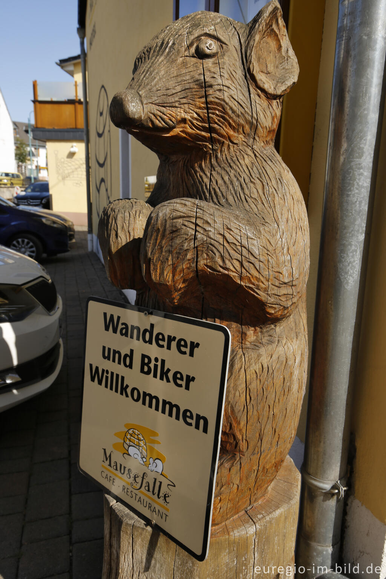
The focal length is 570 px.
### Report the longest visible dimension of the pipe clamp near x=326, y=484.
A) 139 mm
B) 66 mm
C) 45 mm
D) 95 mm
A

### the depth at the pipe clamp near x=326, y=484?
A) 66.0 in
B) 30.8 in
A

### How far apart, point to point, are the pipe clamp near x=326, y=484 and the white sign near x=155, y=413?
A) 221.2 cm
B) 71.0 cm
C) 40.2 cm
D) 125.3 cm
B

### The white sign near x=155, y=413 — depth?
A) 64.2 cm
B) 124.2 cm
B

